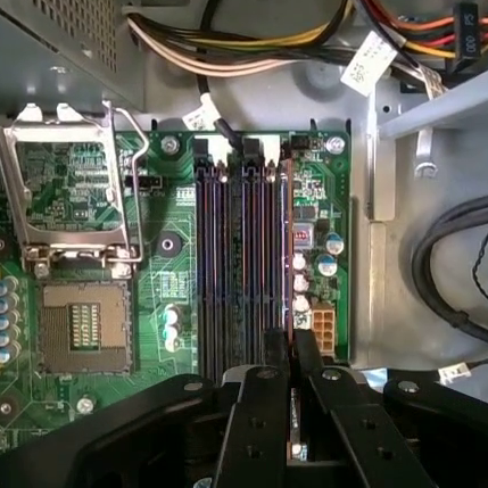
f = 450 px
Q1. Which side border of the image, right or left, has more space between it and the CPU socket?
A1. Right.

Q2. Using clock directions with 12 straight ahead, is the CPU socket nearer 9 o'clock or 3 o'clock for someone in front of the camera facing it?
A2. 3 o'clock.

Q3. If you crop this photo from the bottom edge upward, is the CPU socket the last of the two to be cut away, compared with the ram?
A3. No.

